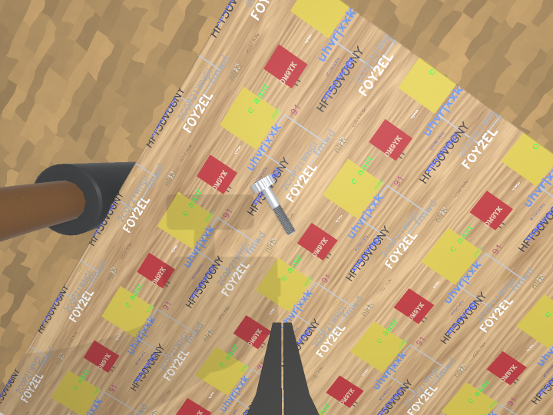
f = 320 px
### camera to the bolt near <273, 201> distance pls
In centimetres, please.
38.2

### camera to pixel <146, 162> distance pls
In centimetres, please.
40.1

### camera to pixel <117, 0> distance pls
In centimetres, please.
124.4

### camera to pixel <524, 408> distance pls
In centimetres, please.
43.3

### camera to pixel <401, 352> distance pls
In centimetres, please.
42.7

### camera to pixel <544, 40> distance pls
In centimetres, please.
120.4

